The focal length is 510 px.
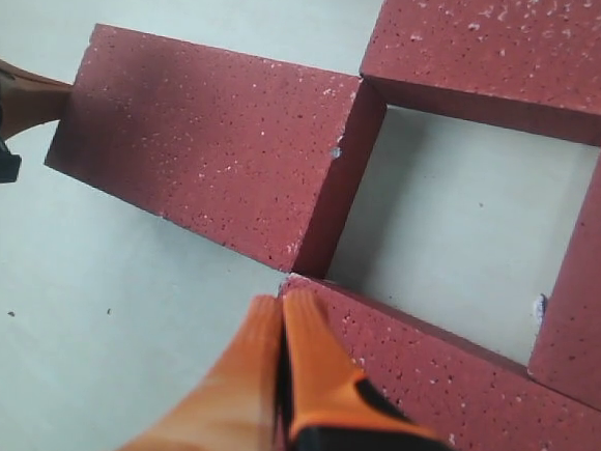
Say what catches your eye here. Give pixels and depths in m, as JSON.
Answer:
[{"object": "back-middle brick", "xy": [455, 385], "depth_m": 0.240}]

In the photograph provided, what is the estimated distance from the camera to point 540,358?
22.6cm

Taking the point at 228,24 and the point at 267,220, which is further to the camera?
the point at 228,24

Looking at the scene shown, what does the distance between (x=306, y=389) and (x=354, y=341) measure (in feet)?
0.62

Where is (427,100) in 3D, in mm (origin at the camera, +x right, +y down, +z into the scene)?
(72, -72, 291)

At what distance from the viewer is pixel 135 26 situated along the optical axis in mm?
449

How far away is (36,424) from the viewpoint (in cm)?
42.7

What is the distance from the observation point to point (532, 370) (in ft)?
0.74

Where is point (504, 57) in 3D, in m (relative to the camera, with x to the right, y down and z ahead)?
(0.100, -0.083, 0.252)

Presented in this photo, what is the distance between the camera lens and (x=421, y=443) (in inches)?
2.61

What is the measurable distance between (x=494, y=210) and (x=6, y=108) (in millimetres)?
304

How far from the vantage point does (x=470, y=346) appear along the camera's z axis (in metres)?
0.26

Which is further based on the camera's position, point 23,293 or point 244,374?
point 23,293

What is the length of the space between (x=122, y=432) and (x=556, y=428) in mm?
295

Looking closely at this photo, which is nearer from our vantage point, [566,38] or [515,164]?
[566,38]

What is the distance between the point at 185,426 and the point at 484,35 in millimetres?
251

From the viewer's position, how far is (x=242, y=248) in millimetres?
303

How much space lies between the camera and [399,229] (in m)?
0.31
